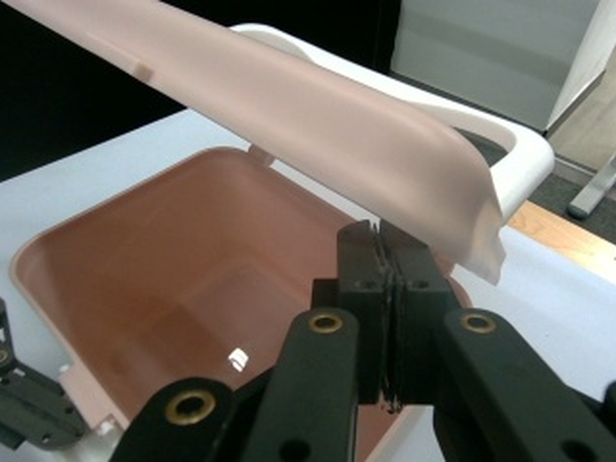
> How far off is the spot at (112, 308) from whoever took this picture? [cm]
31.5 centimetres
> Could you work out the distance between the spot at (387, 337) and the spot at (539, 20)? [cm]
166.0 centimetres
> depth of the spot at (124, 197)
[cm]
27.6 centimetres
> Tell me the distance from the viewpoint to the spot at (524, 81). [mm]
1507 millimetres
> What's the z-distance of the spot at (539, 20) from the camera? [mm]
1352 millimetres
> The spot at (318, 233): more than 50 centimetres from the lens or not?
No
